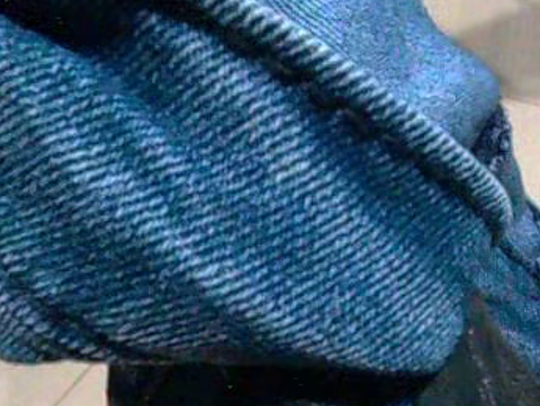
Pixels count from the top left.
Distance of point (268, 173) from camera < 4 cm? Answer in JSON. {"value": false}
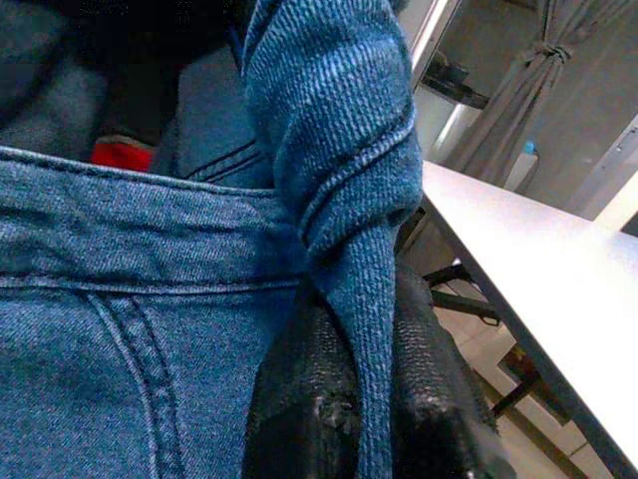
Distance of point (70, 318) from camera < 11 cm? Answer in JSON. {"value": true}
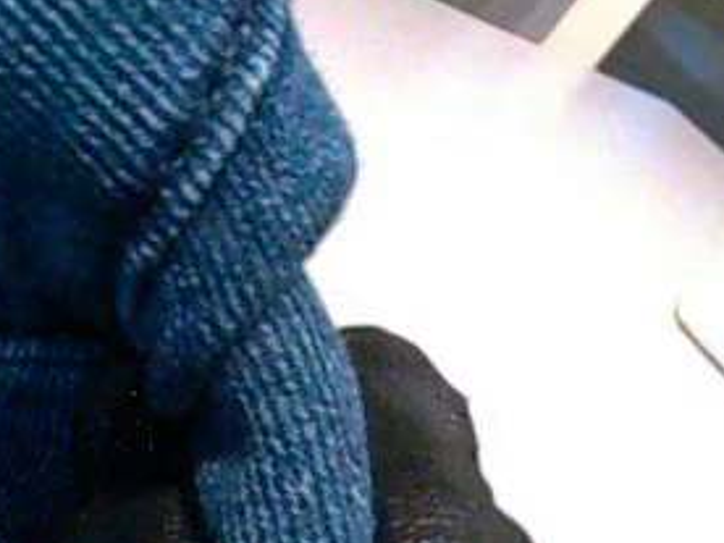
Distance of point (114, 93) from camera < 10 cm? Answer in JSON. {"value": true}
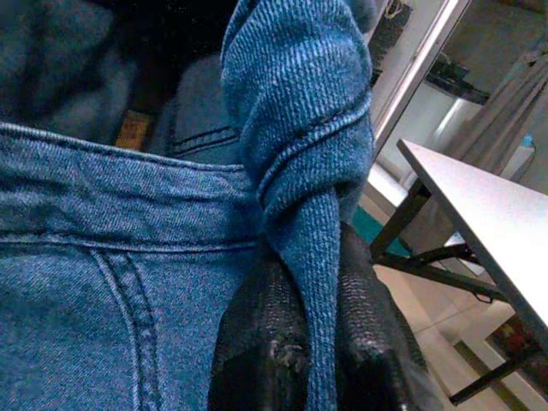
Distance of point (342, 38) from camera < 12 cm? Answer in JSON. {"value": true}
